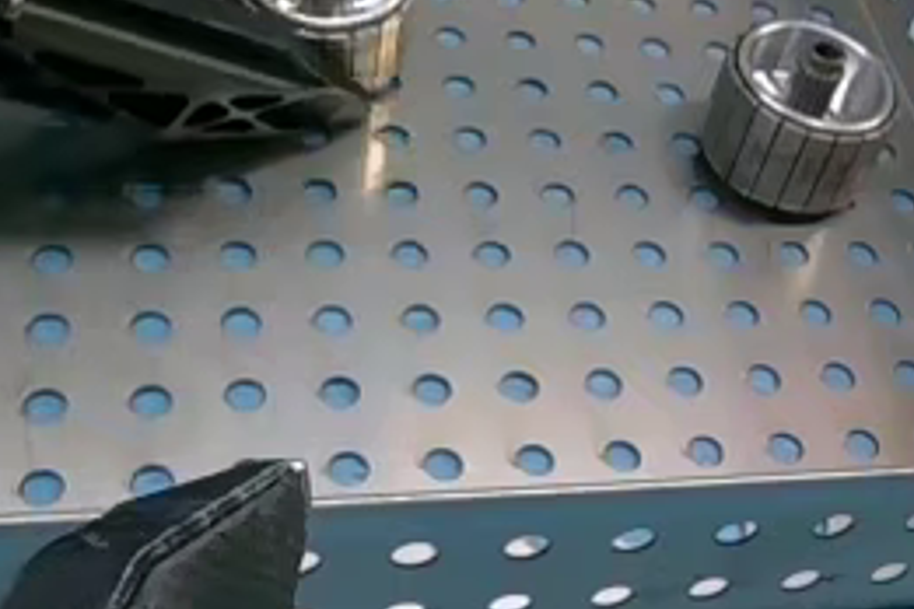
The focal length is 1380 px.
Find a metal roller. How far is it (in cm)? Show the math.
Pixel: (800, 120)
Endpoints: (756, 199), (839, 33)
Apparent size = √((839 − 756)² + (199 − 33)²) = 186 px
Real size ≈ 3.5 cm
Distance = focal length × real size / apparent size = 1380 × 3.5 / 186 = 26.0 cm
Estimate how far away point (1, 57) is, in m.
0.21
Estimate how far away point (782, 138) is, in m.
0.26
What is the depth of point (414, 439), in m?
0.22
